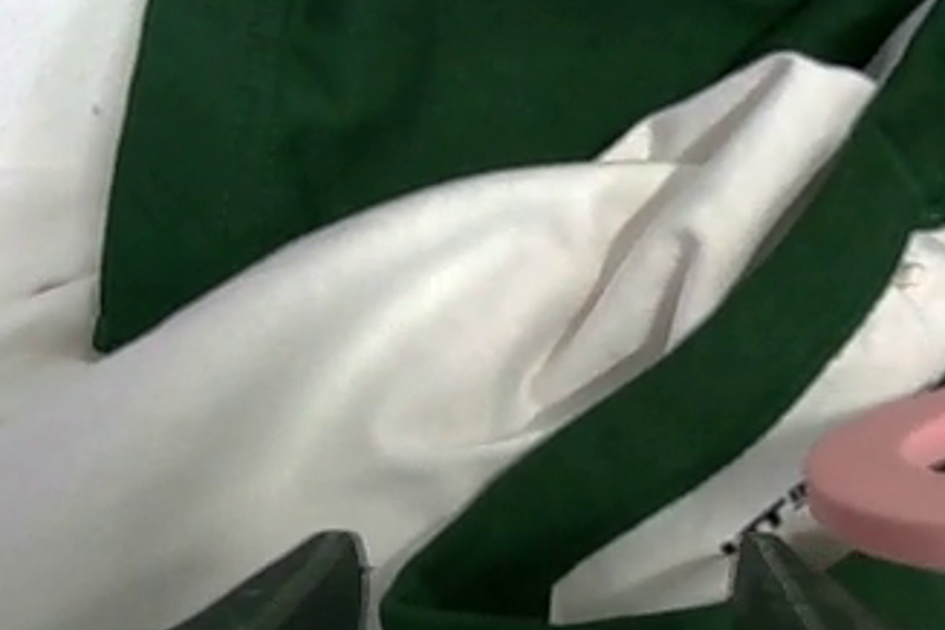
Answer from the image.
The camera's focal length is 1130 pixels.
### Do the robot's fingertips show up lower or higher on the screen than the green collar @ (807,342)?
The robot's fingertips are lower in the photo.

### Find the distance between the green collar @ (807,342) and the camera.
Maybe 0.19 m.

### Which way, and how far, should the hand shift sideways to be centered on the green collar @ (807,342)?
Best guess: 0.04 m right.

